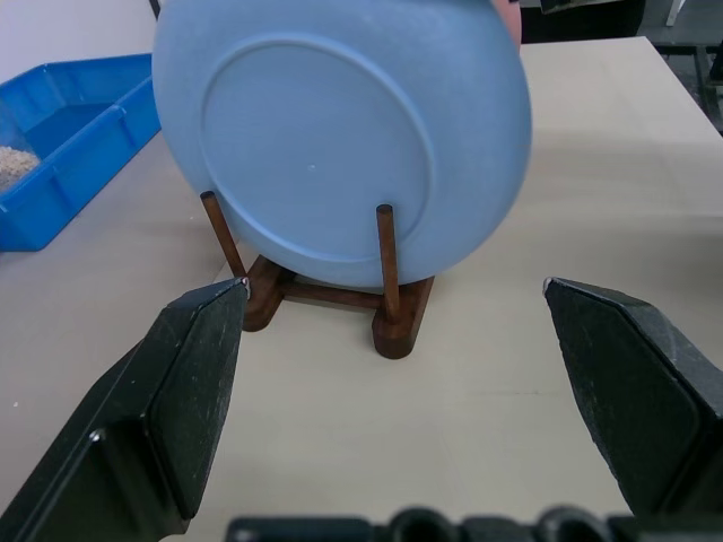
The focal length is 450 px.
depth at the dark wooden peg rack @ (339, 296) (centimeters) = 28
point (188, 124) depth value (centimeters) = 21
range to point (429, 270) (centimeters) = 24
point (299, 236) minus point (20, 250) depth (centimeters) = -16
